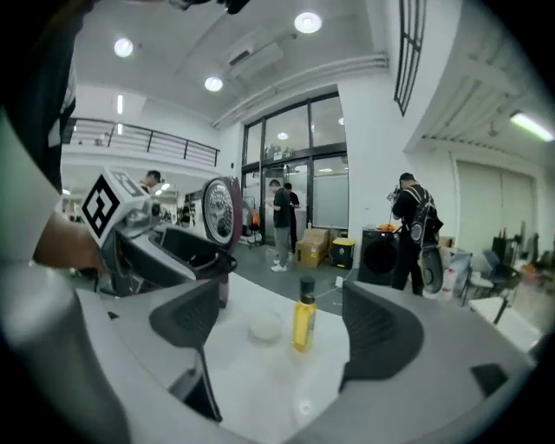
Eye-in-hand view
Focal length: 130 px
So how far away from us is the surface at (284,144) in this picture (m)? The surface at (284,144) appears at a camera distance of 3.70 metres.
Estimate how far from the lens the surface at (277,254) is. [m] The z-distance from the camera to the surface at (277,254) is 3.28 metres.
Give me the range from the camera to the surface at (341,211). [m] The range from the camera to the surface at (341,211) is 2.93 metres.
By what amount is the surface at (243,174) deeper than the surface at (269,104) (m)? The surface at (243,174) is farther from the camera than the surface at (269,104) by 1.25 metres.
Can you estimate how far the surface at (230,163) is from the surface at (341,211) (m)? Measured in 3D, the distance from the surface at (341,211) to the surface at (230,163) is 4.14 metres.
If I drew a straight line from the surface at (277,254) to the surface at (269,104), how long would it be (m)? The Euclidean distance from the surface at (277,254) to the surface at (269,104) measures 4.59 metres.
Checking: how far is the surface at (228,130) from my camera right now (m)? Judging by eye, the surface at (228,130) is 4.60 metres from the camera.
